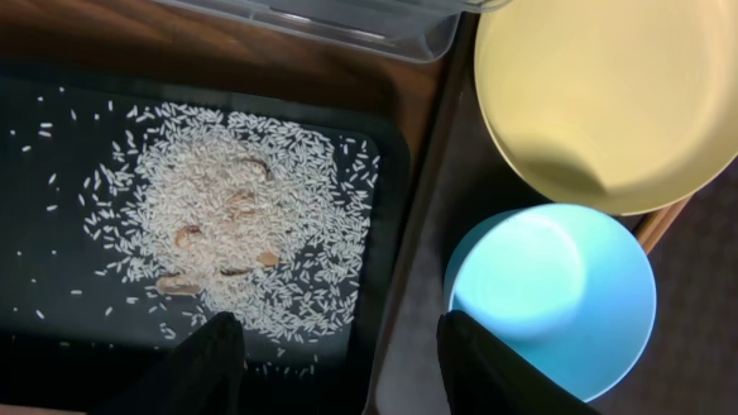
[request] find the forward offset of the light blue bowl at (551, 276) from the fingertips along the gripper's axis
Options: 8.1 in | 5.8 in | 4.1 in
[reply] 5.8 in
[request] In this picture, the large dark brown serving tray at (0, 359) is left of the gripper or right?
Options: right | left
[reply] left
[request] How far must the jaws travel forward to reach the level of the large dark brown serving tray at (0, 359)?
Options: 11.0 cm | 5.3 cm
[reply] 11.0 cm
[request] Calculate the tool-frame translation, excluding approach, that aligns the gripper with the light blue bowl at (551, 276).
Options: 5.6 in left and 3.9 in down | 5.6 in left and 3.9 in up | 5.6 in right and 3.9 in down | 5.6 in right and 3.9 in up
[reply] 5.6 in right and 3.9 in down
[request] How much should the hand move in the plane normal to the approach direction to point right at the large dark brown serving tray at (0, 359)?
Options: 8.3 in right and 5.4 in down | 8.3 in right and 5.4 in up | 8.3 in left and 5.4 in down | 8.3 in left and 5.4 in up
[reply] 8.3 in left and 5.4 in down
